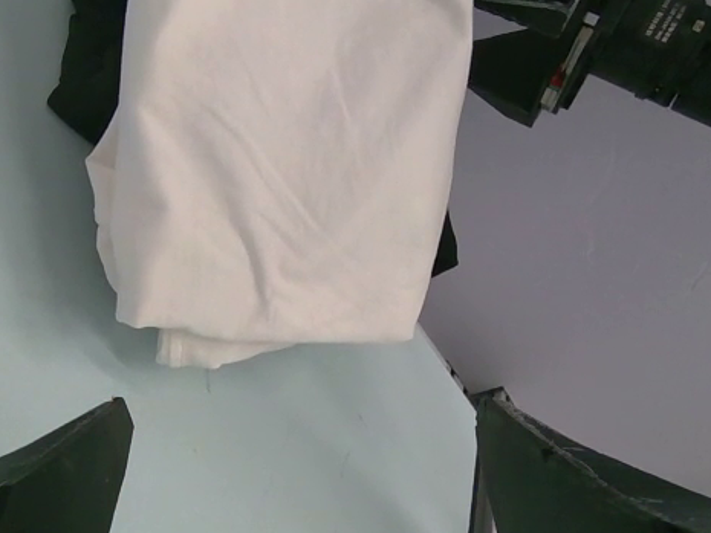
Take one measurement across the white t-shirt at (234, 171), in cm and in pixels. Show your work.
Actual span ≈ 19.7 cm
Endpoints: (87, 171), (451, 171)
Span in the image = 451 - 87 = 364 px
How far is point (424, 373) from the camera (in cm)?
59.0
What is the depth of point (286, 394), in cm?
40.8
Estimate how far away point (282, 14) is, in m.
0.29
